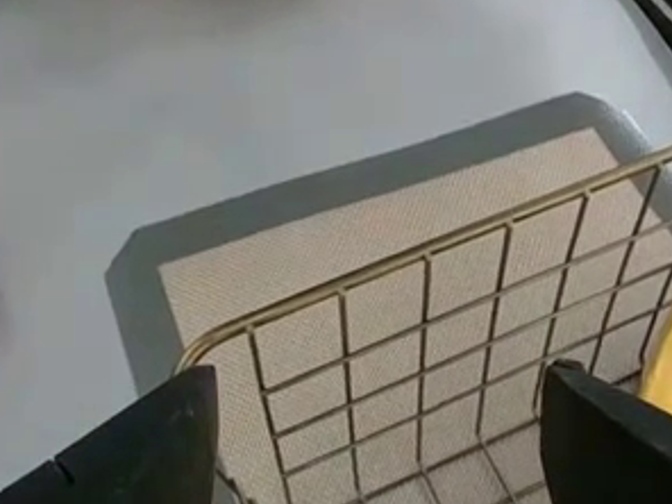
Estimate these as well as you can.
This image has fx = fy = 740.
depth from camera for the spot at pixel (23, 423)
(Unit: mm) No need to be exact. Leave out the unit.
309
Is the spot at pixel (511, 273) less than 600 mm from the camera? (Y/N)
Y
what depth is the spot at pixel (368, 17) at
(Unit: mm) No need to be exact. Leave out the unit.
451
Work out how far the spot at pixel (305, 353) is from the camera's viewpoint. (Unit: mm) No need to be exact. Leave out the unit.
331
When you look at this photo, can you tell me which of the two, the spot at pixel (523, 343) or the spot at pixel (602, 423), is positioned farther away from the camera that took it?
spot at pixel (523, 343)
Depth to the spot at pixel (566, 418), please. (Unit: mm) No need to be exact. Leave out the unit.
96
